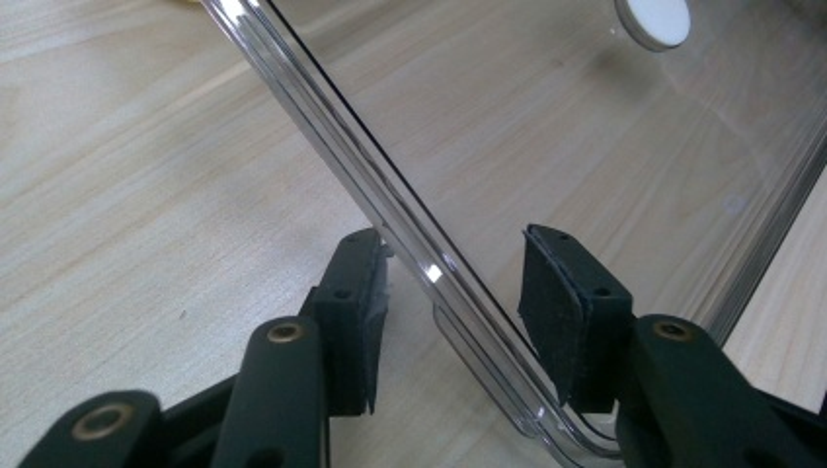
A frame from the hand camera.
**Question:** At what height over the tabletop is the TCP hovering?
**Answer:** The drop is 2.3 cm.

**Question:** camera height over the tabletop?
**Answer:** It's 12.5 cm up.

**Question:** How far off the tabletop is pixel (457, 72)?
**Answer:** It's 0.0 cm up.

